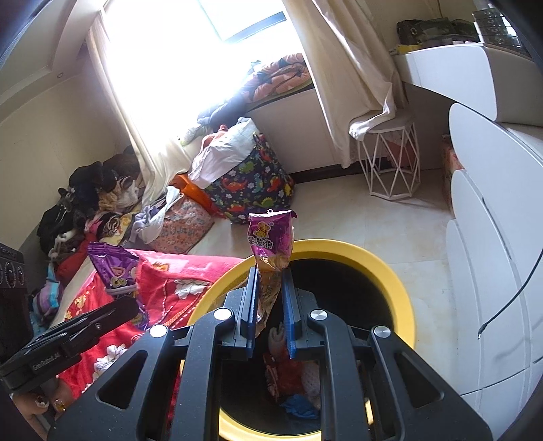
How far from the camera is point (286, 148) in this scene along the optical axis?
1381 millimetres

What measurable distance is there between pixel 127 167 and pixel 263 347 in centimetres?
195.3

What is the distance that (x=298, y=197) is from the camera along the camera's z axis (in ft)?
4.670

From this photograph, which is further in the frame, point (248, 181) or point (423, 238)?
point (248, 181)

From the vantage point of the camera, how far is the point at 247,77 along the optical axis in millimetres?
1192

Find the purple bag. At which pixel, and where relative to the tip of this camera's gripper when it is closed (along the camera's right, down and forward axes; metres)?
(115,268), offset (-0.124, 0.000, 0.000)

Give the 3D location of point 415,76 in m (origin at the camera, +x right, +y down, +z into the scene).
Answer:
(0.562, -0.565, 0.501)

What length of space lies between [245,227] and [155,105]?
144.4 centimetres

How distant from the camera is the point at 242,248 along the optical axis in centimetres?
125.7

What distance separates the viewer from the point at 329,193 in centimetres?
130.0

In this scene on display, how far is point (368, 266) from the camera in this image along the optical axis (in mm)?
219

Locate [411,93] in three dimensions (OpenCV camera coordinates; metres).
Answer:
(0.769, -0.703, 0.763)

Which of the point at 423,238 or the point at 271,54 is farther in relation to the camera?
the point at 271,54

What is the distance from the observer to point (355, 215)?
3.446 feet

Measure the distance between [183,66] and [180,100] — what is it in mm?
347

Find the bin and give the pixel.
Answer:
(390,268)

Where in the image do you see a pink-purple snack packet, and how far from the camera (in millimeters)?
(271, 238), 118 millimeters

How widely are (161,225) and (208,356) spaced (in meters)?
1.471

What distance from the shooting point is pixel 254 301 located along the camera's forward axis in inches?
3.58

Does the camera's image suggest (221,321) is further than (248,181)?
No
